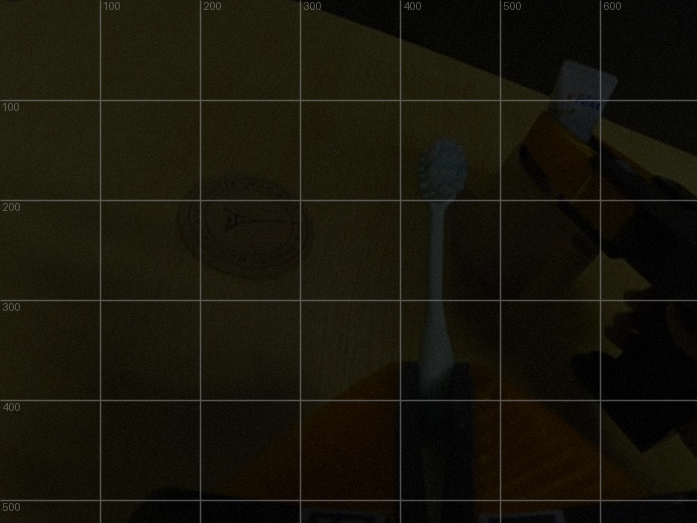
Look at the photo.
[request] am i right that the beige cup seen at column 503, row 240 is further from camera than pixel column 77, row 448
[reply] Yes.
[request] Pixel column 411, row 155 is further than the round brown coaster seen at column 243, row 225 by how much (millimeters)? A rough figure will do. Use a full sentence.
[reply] Measured from the camera, pixel column 411, row 155 sits behind the round brown coaster seen at column 243, row 225 by 106 mm.
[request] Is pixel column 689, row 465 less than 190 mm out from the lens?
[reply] No.
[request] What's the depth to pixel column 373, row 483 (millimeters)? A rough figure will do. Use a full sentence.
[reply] The camera is separated from pixel column 373, row 483 by 94 mm.
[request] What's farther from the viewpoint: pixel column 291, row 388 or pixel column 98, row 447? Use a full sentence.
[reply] Between pixel column 291, row 388 and pixel column 98, row 447, the greater distance from the camera belongs to pixel column 291, row 388.
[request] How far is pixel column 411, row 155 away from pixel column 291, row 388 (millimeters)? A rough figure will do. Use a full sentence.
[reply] The vector from pixel column 411, row 155 to pixel column 291, row 388 has a length of 259 mm.
